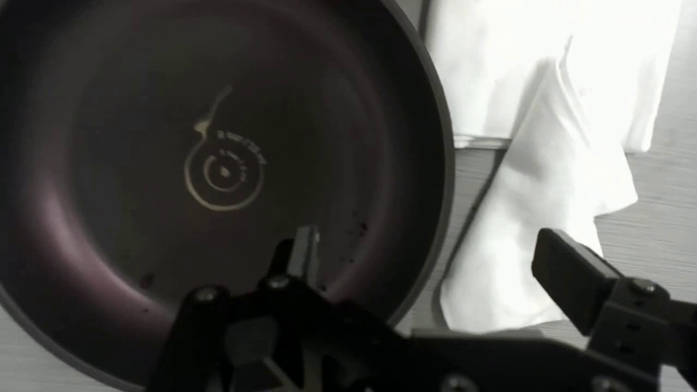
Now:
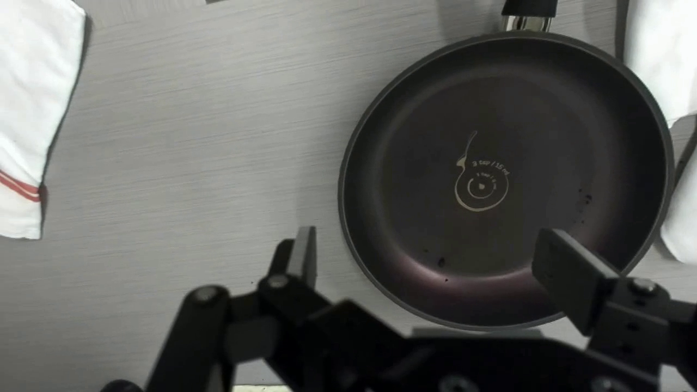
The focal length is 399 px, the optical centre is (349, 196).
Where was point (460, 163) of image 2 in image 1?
[201, 128]
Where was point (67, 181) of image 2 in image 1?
out of view
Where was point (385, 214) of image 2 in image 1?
[68, 177]
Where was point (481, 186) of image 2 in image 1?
[224, 172]
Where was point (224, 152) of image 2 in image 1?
out of view
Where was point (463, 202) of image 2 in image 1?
[194, 190]
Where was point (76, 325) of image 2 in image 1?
out of view
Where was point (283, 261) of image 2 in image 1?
on the gripper
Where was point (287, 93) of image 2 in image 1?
out of view
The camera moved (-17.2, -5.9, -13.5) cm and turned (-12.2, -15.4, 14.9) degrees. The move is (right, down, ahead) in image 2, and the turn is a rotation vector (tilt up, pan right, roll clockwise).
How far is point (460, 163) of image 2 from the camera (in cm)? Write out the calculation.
Match in image 1: (201, 128)
Lens distortion: small
Without the rotation = (201, 128) rotated by (12.2, 15.4, -14.9) degrees = (286, 71)
Disparity in x = 286 - 460 = -174 px
Pixels from centre = 286 - 349 = -63 px
Depth = (focal length * move right - pixels from centre * move ahead) / disparity = (399 * (-17.2) - (-63) * (-13.5)) / (-174) = (-6862.8 - 850.5) / (-174) = -7713.3 / (-174) = 44.3 cm
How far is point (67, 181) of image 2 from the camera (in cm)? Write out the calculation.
Match in image 1: out of view, so can't triangulate
Depth by eye ≈ 51.2 cm
